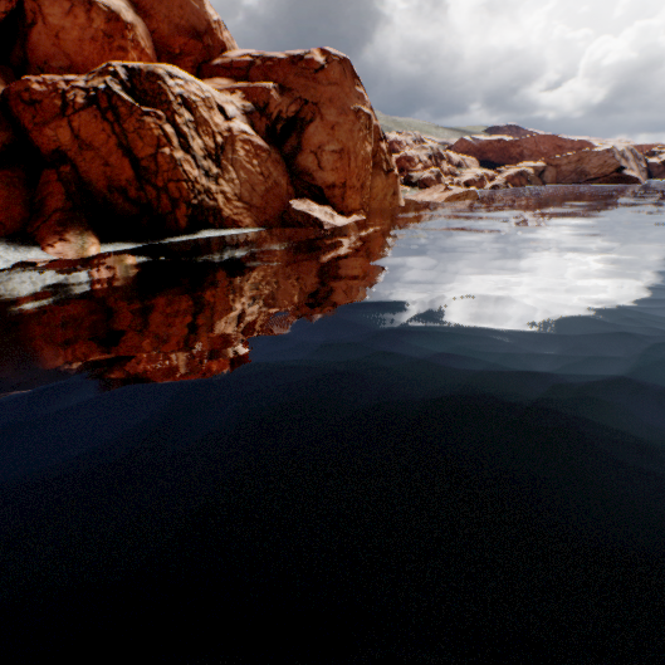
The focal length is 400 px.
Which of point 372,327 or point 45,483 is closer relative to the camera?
point 45,483

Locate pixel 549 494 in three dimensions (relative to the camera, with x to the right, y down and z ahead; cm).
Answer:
(457, 341, 828)

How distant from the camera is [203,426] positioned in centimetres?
1105

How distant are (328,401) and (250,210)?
1471 inches

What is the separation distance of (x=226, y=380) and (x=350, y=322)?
649cm

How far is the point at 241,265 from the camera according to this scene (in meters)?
28.7

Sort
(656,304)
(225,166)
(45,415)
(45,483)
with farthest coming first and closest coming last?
(225,166) → (656,304) → (45,415) → (45,483)

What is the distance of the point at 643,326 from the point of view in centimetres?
1614

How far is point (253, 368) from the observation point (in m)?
14.1

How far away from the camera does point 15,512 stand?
8.50 m

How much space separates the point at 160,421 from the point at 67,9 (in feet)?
165

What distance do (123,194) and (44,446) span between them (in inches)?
1394

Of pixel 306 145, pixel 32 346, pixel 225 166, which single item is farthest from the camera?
pixel 306 145

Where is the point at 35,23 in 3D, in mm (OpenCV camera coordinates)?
(-29796, -31051, 41907)

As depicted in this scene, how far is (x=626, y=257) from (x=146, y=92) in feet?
142

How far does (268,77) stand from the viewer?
50464mm

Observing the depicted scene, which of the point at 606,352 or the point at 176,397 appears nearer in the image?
the point at 176,397

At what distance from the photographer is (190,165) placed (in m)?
40.8

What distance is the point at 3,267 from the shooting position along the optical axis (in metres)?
30.7

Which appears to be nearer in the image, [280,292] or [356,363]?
[356,363]

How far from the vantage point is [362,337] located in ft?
53.3

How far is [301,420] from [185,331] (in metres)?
8.83

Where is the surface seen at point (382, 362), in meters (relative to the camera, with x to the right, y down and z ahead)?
(1.78, 1.07, 14.14)
